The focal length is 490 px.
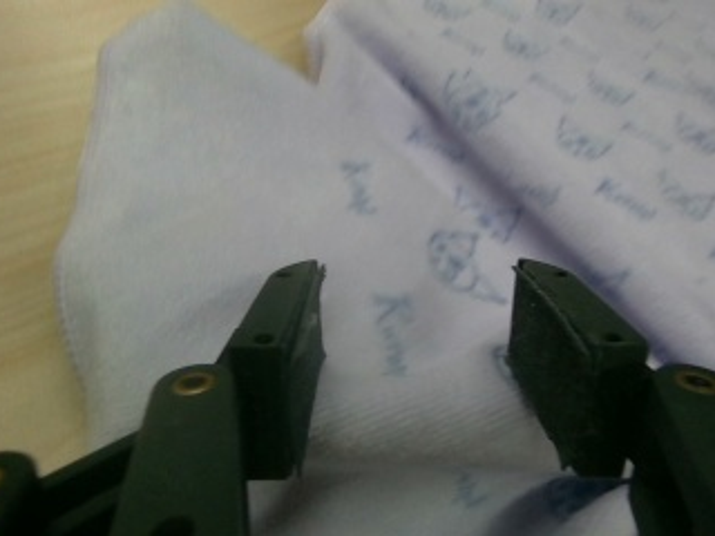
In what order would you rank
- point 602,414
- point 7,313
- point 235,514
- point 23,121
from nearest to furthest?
point 235,514 → point 602,414 → point 7,313 → point 23,121

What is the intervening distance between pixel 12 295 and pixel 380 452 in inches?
4.51

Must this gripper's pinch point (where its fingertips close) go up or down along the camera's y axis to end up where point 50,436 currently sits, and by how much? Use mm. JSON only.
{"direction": "down", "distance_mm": 34}

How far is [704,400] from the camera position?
6.2cm

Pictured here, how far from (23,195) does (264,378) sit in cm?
13.3

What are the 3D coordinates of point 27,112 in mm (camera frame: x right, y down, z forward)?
(-119, -56, 178)

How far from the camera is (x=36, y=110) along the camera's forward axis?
0.179 m

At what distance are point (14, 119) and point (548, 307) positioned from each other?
0.190 meters

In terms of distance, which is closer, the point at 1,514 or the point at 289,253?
the point at 1,514

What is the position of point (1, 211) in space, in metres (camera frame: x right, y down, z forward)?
(-0.111, -0.018, 0.154)

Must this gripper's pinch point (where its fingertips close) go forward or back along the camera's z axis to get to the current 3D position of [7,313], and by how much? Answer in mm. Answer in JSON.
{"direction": "forward", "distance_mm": 23}

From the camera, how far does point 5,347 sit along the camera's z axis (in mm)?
131

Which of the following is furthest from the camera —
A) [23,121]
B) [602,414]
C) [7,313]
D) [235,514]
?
[23,121]

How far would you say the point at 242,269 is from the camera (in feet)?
0.387

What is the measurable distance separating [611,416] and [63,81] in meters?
0.216

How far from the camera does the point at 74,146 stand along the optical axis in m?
0.174

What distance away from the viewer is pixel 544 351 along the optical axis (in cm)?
8.4

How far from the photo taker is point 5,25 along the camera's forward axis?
7.99 inches

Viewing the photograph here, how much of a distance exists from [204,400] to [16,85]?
0.182 meters

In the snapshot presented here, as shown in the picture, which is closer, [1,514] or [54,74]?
[1,514]

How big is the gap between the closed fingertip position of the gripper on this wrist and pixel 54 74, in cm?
17.4

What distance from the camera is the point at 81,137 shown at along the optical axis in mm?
177

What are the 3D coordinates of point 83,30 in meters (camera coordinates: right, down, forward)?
(-0.118, -0.102, 0.211)

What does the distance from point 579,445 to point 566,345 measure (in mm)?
15

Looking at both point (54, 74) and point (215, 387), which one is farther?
point (54, 74)

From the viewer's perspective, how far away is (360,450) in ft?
0.314

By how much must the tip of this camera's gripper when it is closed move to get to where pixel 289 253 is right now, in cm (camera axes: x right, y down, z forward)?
(-3.0, -1.1, 1.1)
